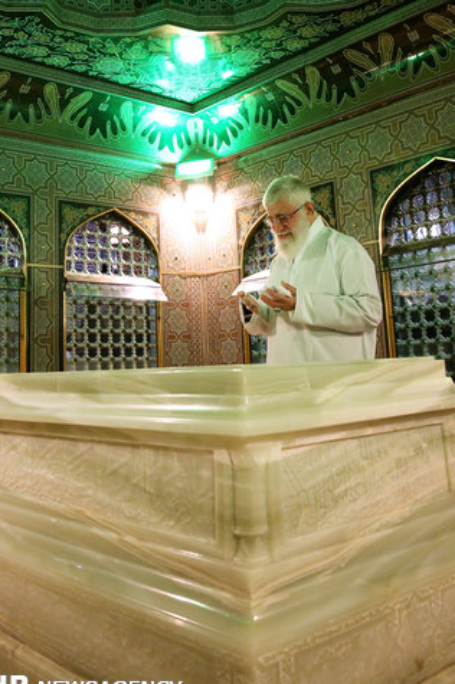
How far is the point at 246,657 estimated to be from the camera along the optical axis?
1259 millimetres

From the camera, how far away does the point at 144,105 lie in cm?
660

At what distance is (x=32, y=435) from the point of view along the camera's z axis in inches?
81.7

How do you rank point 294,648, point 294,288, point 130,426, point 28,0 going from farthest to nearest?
point 28,0 → point 294,288 → point 130,426 → point 294,648

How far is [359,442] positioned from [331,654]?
1.79 ft

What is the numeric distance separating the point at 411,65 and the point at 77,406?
16.0 ft

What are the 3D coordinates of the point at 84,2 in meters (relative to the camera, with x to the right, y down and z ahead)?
(-1.28, -3.03, 5.15)

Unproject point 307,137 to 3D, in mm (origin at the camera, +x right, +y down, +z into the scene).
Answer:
(830, -2127, 6147)

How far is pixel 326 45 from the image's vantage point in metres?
5.54

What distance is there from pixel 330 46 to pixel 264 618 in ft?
17.9

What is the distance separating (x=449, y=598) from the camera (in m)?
1.77

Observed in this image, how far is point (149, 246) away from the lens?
6.96 m

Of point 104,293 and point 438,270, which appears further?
point 104,293

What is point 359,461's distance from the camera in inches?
67.7

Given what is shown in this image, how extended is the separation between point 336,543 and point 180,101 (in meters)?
6.10

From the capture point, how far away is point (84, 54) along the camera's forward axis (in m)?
5.61

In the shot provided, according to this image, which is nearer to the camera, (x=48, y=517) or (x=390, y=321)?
(x=48, y=517)

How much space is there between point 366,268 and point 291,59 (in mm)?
4095

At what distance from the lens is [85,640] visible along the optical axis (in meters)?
1.63

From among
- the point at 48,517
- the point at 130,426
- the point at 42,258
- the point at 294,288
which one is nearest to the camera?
the point at 130,426

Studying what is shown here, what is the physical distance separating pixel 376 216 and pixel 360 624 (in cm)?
459

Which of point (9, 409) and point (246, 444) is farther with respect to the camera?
point (9, 409)

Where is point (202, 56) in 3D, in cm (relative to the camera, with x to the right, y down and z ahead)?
(-25, -280, 574)
